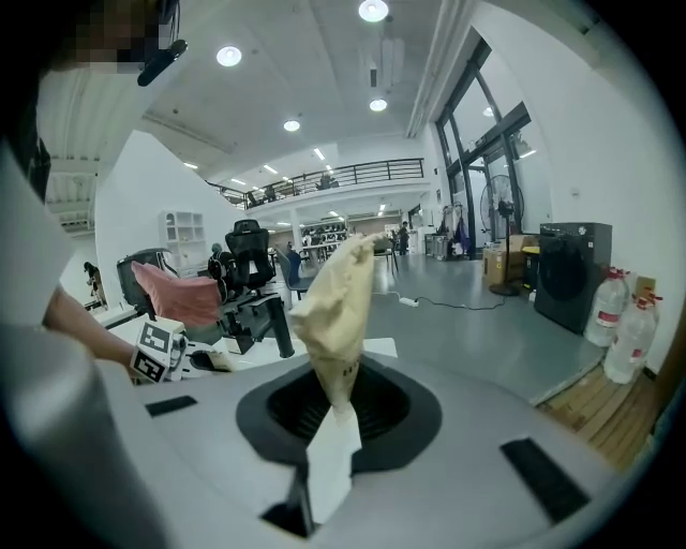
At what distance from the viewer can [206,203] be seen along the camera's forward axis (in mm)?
2974

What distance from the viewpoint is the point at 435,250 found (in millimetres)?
4275

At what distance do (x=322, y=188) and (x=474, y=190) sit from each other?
5.00 m

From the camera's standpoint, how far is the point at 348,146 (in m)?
5.27

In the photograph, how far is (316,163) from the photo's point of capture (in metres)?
6.65

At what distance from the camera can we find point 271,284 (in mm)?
3080

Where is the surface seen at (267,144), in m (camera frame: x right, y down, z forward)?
(-3.035, -5.120, 5.116)

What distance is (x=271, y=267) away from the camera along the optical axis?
6.508ft

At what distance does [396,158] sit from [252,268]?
6.01 meters

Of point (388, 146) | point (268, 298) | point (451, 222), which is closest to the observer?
point (268, 298)

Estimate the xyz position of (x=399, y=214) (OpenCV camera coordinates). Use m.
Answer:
(2.471, -2.540, 6.741)

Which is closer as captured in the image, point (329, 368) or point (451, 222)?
point (329, 368)

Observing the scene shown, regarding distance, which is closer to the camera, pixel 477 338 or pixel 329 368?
pixel 329 368

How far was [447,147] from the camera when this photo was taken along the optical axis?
3.60 m

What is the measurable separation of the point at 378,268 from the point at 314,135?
5.58 meters

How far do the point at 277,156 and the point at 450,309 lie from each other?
793.6 cm

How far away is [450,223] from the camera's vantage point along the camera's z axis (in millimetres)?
3925

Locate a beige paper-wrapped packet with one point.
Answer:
(333, 312)
